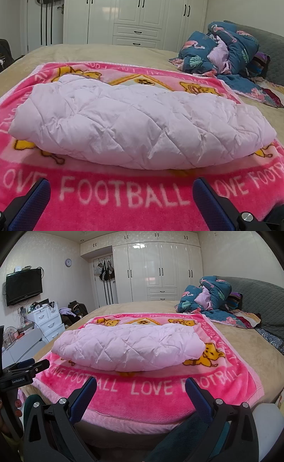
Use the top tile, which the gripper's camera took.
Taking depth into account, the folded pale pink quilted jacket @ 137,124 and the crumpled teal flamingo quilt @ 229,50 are 128 cm apart.
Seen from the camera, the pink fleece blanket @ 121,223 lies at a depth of 23 cm.
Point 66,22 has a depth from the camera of 229 cm.
